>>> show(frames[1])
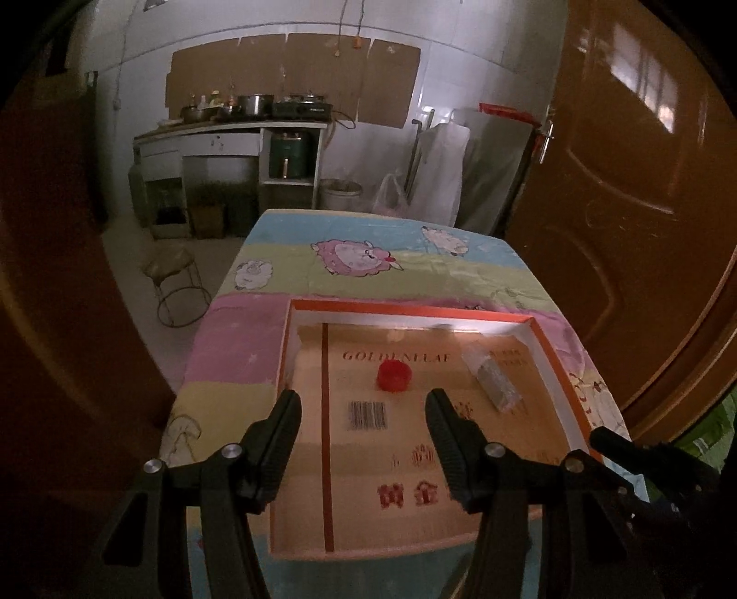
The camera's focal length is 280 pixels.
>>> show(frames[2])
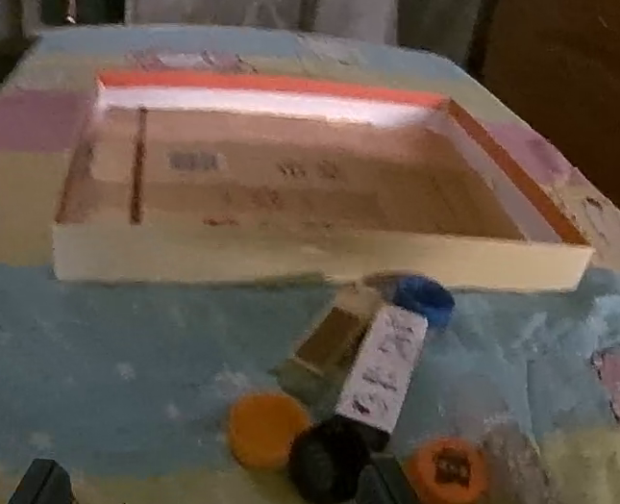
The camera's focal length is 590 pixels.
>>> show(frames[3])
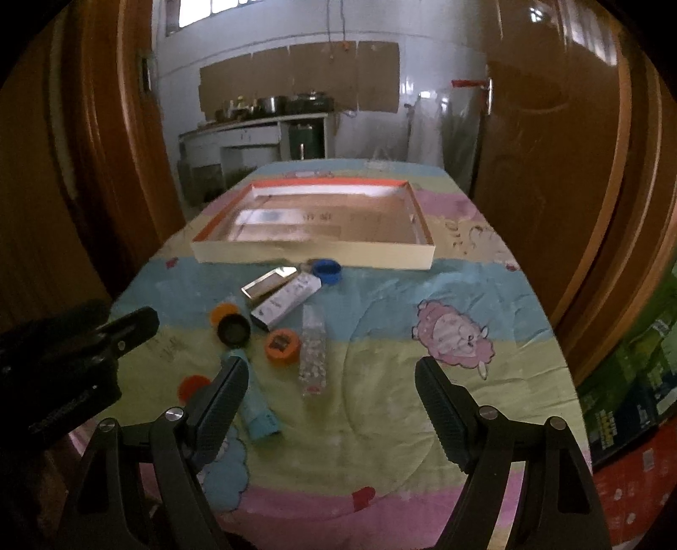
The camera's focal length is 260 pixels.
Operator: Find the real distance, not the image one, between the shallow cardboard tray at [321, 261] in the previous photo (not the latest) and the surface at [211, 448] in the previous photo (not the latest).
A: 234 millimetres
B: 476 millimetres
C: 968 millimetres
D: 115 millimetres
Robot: D
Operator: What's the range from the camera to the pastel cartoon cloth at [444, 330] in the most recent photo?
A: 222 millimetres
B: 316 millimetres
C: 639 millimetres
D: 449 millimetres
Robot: A
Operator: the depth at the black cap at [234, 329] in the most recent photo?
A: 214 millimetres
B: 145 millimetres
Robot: A
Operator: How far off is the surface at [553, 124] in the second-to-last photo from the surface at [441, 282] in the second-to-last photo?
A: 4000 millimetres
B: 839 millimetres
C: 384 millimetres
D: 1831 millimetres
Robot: B
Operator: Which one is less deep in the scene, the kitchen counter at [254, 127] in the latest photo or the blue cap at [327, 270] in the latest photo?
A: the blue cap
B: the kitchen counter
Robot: A
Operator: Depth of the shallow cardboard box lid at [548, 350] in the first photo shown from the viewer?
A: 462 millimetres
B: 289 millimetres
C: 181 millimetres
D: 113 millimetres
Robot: B
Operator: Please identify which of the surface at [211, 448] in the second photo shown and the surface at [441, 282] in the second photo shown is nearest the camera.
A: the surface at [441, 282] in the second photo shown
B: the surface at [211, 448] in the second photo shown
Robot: B
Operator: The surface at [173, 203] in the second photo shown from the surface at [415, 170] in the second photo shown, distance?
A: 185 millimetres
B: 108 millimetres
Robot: A
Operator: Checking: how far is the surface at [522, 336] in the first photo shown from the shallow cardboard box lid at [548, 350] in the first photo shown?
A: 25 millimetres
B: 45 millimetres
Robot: B
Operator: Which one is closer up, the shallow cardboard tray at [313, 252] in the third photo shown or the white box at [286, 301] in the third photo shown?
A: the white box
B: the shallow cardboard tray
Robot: A
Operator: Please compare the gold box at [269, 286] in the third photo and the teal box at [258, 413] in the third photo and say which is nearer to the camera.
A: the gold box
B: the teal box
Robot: B
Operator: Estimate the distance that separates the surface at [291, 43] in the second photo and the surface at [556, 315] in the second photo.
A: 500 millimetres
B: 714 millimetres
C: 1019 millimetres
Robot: A
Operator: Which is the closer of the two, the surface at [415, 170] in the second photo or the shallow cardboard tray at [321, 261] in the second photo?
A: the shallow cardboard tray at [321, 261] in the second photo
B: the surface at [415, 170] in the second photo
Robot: A
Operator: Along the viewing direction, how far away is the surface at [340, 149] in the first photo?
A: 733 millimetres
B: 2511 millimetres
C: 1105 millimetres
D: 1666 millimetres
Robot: D
